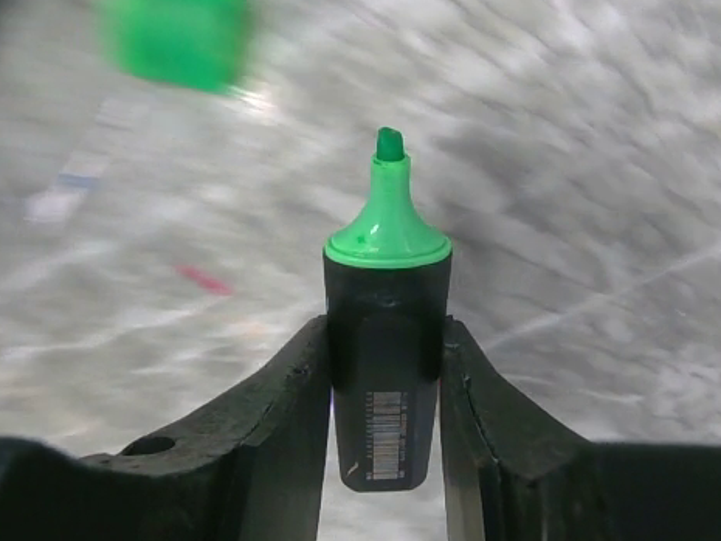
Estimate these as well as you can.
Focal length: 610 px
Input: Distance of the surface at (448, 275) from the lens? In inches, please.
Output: around 5.2 in
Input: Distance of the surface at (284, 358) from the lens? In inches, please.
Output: around 4.5 in
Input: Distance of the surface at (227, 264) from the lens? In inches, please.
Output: around 7.5 in
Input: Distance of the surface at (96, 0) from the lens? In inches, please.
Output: around 6.6 in
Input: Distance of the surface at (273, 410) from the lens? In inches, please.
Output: around 3.5 in
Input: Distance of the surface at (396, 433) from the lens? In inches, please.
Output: around 5.9 in
